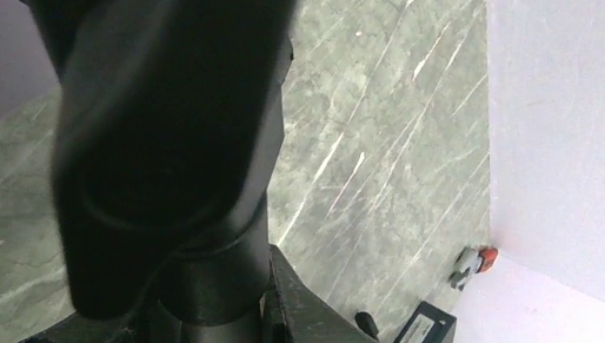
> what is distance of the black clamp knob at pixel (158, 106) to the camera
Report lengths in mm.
Estimated at 56 mm.
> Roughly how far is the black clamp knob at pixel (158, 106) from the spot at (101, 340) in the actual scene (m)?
That's roughly 0.04 m.
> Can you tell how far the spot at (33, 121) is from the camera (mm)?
Looks like 139 mm.
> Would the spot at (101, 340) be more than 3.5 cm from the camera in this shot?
yep
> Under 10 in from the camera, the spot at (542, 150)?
nope
